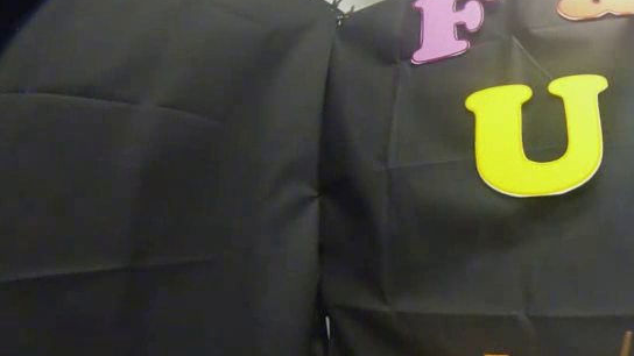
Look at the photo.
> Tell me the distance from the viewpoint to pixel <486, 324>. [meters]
~0.671 m.
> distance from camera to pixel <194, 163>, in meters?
~0.898 m.
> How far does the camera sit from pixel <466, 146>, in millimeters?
~819 mm.
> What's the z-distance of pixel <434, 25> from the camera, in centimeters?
~102.7 cm.
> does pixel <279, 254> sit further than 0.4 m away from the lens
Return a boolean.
True
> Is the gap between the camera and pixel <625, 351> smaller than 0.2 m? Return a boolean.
False
